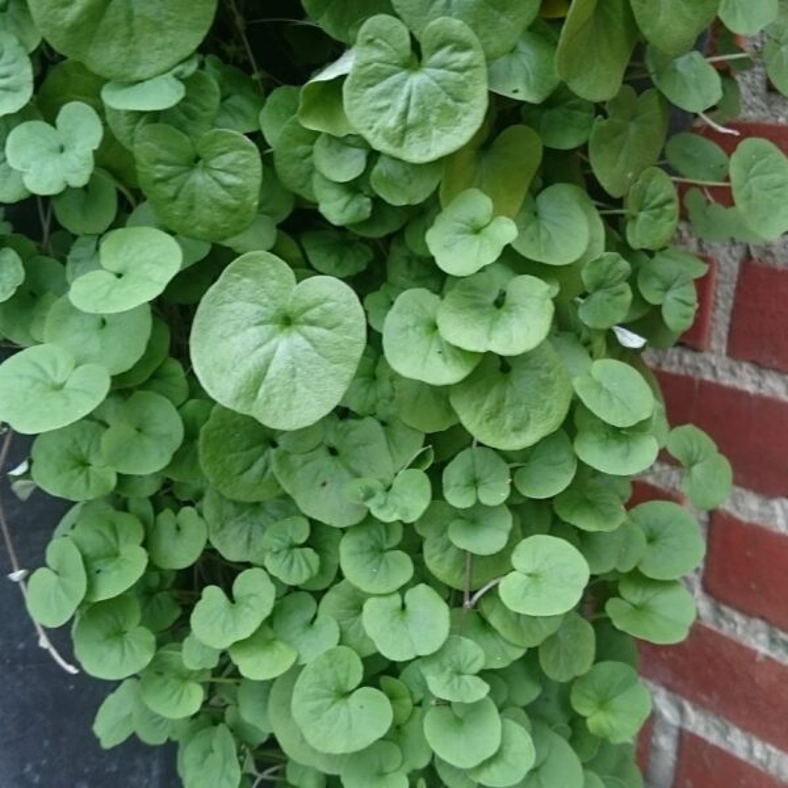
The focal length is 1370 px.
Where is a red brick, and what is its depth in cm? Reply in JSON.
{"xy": [703, 310], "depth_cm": 98.7}
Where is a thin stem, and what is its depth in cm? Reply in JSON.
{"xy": [700, 183], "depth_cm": 84.0}
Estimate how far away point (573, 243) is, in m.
0.78
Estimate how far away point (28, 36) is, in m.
0.75
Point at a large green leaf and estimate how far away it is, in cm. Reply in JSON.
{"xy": [277, 342], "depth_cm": 73.7}
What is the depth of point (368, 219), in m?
0.79
